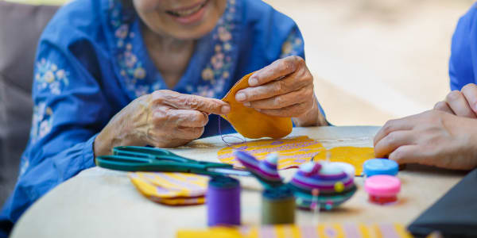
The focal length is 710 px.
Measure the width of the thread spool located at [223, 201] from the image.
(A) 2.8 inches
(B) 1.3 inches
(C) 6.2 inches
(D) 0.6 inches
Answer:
B
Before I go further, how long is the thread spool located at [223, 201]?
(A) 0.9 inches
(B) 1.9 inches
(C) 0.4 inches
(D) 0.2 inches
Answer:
B
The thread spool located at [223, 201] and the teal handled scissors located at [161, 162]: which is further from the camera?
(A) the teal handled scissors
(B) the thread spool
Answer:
A
